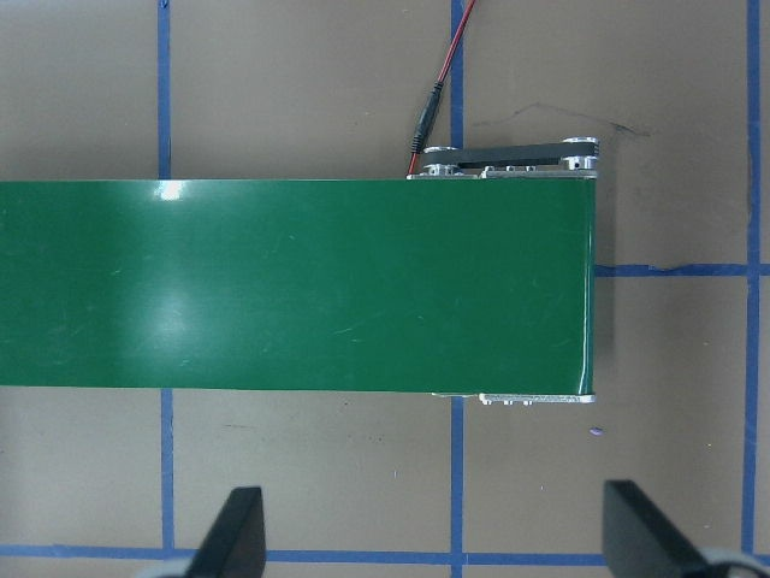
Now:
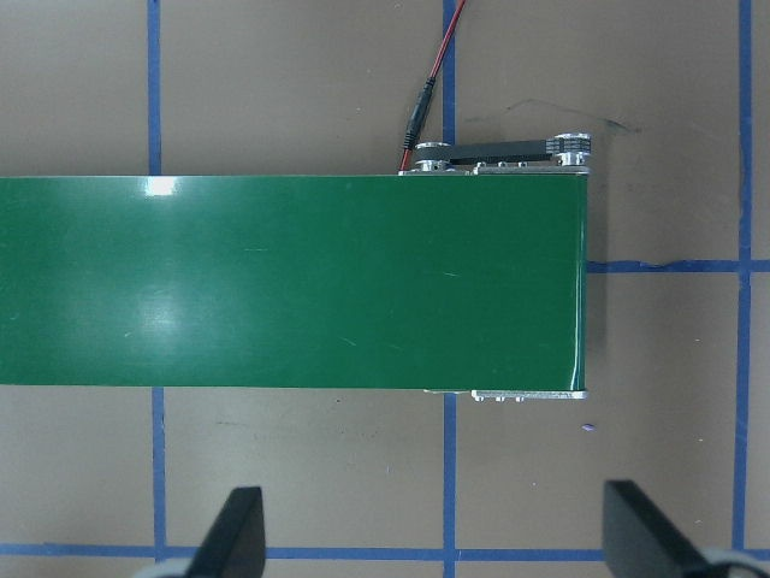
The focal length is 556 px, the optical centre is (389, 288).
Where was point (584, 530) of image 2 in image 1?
[592, 534]
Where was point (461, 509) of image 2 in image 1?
[468, 513]
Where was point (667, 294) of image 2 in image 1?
[675, 298]
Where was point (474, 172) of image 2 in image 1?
[482, 176]
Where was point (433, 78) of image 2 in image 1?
[441, 83]
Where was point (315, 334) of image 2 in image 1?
[324, 337]
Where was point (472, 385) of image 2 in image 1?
[480, 389]
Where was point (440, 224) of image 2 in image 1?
[449, 228]
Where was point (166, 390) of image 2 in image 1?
[175, 392]
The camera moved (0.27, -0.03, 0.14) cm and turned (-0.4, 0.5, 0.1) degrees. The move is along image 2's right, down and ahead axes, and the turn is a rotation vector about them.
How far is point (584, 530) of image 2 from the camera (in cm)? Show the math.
Same point in image 1: (592, 534)
Lens distortion: small
With the camera's turn undone = (592, 534) rotated by (0.4, -0.5, -0.1) degrees = (586, 528)
Shift in x = 586 - 584 = 2 px, too small to triangulate
Estimated depth: about 46.1 cm
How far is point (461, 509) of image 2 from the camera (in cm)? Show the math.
Same point in image 1: (468, 513)
Lens distortion: small
With the camera's turn undone = (468, 513) rotated by (0.4, -0.5, -0.1) degrees = (463, 508)
Shift in x = 463 - 461 = 2 px, too small to triangulate
Estimated depth: about 46.3 cm
